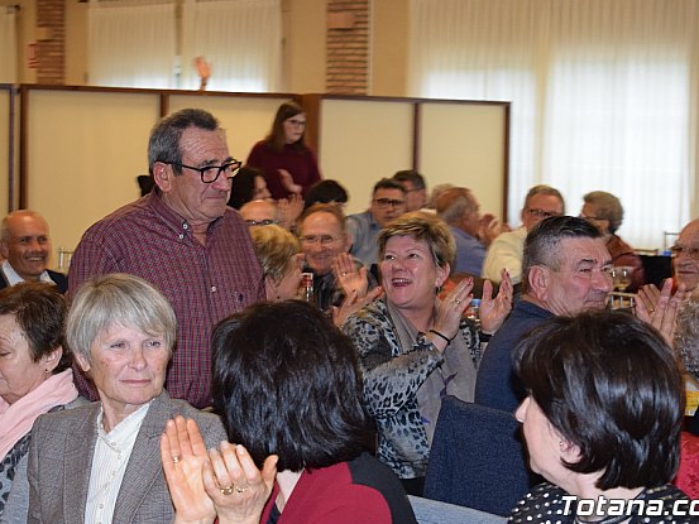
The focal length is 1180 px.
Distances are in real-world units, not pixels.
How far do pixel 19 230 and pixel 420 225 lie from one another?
8.96 feet

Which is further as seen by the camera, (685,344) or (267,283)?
(267,283)

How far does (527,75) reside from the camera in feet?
40.5

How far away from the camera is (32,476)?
9.68ft

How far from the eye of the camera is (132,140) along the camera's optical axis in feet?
32.4

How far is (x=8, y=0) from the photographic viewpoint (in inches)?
670

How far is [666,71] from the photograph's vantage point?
11375 mm

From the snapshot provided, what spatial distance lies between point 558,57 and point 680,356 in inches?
371

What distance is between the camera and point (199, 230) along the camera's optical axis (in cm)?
374

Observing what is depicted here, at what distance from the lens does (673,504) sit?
1981mm

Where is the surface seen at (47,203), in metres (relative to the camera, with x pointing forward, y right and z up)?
(9.56, -2.44, 0.47)

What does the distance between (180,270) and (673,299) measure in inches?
63.4

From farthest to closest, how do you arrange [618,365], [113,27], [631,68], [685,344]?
[113,27] → [631,68] → [685,344] → [618,365]

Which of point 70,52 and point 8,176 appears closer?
point 8,176

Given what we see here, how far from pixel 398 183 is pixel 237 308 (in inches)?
168

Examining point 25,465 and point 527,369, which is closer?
point 527,369

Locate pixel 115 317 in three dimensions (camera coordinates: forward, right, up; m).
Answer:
(2.89, -0.57, -0.14)

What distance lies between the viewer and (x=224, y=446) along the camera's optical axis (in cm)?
204

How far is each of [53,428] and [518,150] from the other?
9956 mm

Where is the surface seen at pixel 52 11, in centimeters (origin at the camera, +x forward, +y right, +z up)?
(1641, -412, 347)

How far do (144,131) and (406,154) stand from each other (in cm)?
246

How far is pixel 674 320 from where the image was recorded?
12.5 ft

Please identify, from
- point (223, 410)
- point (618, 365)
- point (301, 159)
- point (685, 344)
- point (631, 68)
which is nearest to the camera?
point (618, 365)
